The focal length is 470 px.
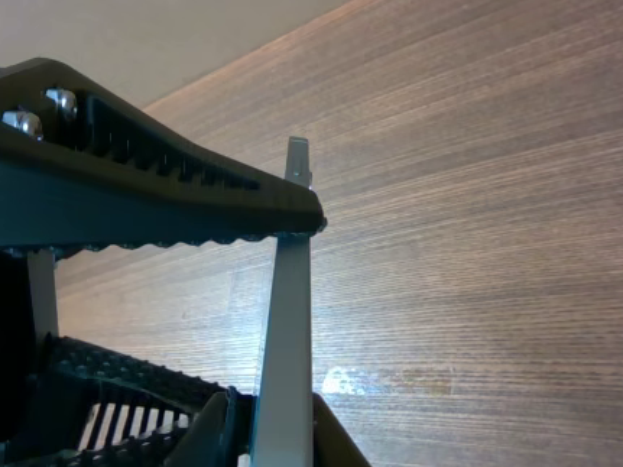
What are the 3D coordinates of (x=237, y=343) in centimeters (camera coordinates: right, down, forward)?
(-6.4, 9.4, 39.6)

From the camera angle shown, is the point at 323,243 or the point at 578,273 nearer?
the point at 578,273

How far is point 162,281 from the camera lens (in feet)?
1.588

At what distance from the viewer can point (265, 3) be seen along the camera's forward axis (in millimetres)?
506

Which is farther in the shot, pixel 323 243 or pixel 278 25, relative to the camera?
pixel 278 25

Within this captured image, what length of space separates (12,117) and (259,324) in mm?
326

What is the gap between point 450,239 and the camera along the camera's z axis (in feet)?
1.091

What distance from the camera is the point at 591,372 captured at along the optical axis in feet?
0.854

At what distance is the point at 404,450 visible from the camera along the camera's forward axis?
0.957ft

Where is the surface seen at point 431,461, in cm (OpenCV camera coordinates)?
(7.0, 13.5, 28.2)

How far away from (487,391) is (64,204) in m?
0.269

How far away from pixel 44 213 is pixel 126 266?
48.6 cm

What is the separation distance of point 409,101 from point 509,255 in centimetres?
16.0

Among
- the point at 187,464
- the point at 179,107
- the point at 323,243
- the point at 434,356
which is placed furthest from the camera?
the point at 179,107

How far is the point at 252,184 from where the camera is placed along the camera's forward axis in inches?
4.06

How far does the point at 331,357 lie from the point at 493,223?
0.145 metres

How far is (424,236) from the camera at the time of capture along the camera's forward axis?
1.130 ft

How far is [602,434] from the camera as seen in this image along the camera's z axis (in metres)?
0.247

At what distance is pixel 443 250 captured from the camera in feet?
1.088

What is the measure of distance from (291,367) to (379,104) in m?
0.369

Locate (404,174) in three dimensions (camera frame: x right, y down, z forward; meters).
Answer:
(0.071, -0.046, 0.375)

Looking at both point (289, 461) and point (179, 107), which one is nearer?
point (289, 461)

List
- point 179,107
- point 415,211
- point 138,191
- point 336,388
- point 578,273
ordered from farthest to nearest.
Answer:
point 179,107
point 415,211
point 336,388
point 578,273
point 138,191
